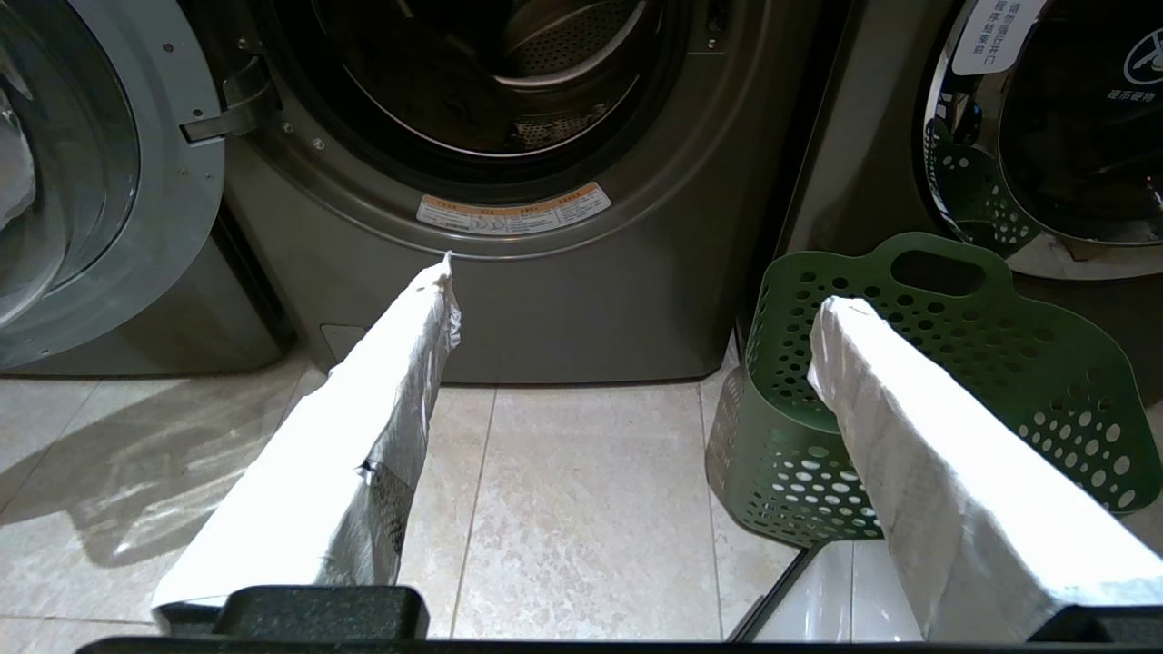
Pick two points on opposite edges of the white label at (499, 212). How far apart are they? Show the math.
True span ≈ 24.7 cm
Edges: (417, 219), (611, 203)
Span in pixels = √((611 − 417)² + (219 − 203)²) = 195 px
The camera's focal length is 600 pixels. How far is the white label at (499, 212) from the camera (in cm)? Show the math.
Depth = focal length × true span ÷ span in pixels = 600 × 24.7 ÷ 195 = 76.0 cm
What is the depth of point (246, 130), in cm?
61.7
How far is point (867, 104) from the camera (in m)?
0.607
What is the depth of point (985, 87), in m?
0.562
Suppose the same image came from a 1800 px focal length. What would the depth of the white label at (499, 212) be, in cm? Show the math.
Depth = focal length × true span ÷ span in pixels = 1800 × 24.7 ÷ 195 = 228.0 cm
